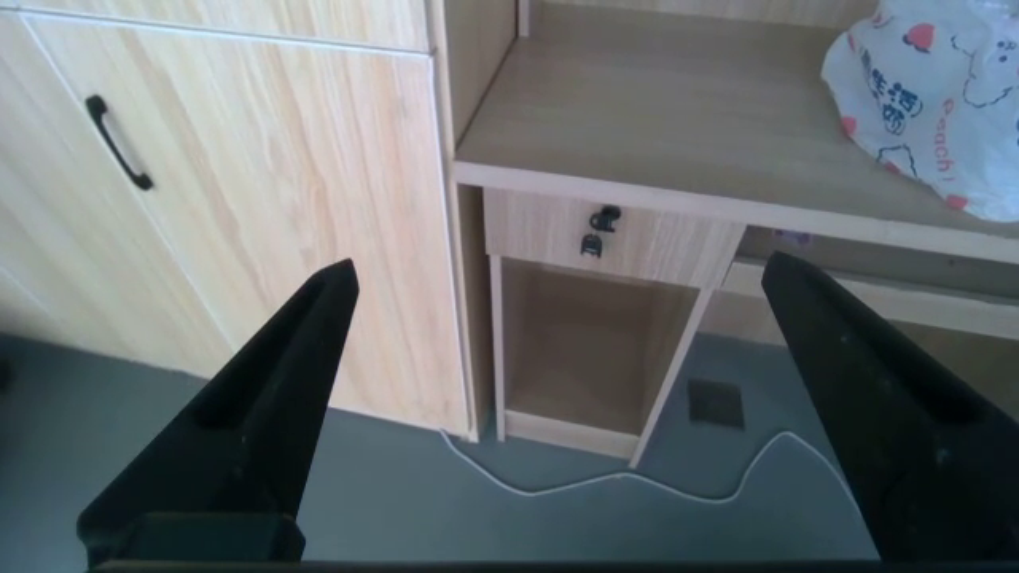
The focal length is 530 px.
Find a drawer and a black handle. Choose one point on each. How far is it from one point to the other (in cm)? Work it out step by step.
Drawer: at (666, 247), depth ≈ 60.0 cm
Black handle: at (97, 105), depth ≈ 59.4 cm
Offset across the image ≈ 65.5 cm
Depth offset = 60.0 − 59.4 = 0.6 cm
Distance = √(offset across the image² + depth offset²) = √(65.5² + 0.6²) = 65.5 cm
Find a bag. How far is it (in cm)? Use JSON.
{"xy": [921, 64], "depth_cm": 50.8}
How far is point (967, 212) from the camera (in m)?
0.52
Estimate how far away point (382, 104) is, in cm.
52.4
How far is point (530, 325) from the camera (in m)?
1.10
